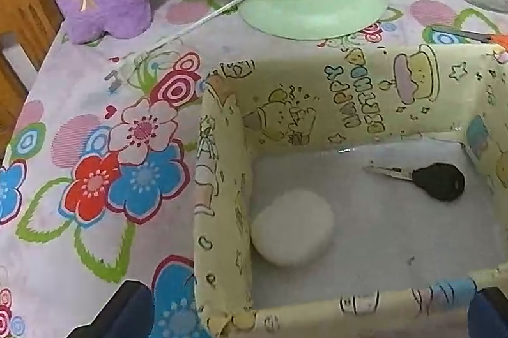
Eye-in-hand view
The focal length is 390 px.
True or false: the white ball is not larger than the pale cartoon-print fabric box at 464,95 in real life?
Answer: true
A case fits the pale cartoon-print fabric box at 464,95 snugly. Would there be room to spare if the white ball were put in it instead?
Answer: yes
